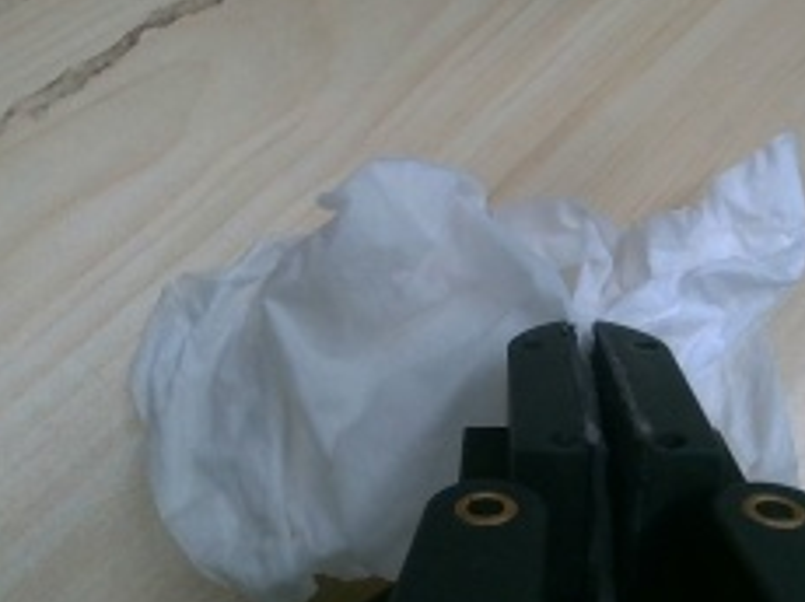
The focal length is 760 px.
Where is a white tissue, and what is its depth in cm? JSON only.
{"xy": [320, 467], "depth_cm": 9.7}
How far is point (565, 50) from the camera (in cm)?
16.5
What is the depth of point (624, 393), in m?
0.088
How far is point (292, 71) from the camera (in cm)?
15.1
